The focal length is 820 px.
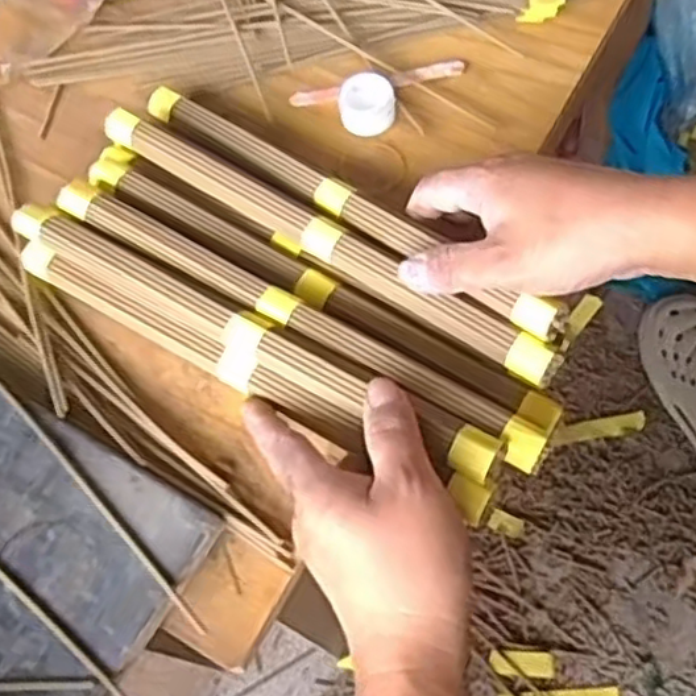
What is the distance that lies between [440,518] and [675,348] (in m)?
0.57

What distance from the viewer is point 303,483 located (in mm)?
382

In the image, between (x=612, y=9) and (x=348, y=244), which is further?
(x=612, y=9)

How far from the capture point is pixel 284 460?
1.313 ft

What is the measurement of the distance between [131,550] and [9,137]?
31.9cm

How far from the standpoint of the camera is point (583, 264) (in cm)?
38.3

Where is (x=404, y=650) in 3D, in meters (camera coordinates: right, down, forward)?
(0.023, 0.118, 0.334)

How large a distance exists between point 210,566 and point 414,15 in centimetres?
38.9

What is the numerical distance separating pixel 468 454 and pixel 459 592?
6.8 cm

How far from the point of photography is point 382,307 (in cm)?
46.2

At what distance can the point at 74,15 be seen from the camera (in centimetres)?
59.2

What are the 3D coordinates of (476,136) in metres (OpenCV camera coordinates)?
(0.085, -0.140, 0.528)

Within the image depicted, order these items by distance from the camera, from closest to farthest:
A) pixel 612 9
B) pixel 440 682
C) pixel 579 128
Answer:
1. pixel 440 682
2. pixel 612 9
3. pixel 579 128

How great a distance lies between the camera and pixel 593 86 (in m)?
0.91

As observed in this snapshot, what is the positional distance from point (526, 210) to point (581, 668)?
1.787ft

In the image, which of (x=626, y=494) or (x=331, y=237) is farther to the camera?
(x=626, y=494)

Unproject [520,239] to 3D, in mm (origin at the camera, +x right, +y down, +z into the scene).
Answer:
(84, -53, 392)

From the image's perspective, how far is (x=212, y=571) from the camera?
436 mm

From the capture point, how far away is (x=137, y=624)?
412mm

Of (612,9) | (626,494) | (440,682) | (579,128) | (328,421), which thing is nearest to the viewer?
(440,682)

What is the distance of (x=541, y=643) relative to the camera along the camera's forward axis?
79.0cm

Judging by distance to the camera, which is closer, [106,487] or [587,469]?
[106,487]

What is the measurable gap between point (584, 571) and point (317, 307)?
0.49 m
